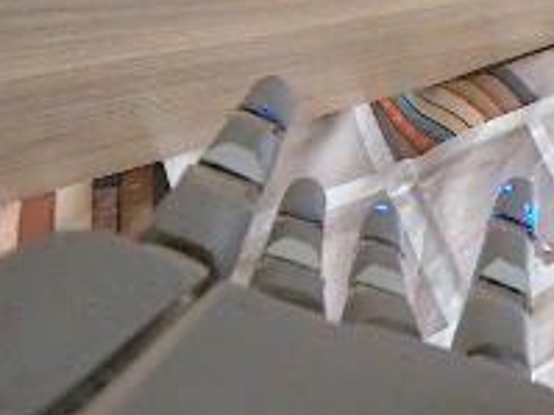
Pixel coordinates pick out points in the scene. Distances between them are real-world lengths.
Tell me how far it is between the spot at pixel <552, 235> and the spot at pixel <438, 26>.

23.3 centimeters

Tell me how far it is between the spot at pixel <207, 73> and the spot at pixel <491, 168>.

29.7 centimeters

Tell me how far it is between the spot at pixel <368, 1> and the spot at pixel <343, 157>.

19.5 centimeters

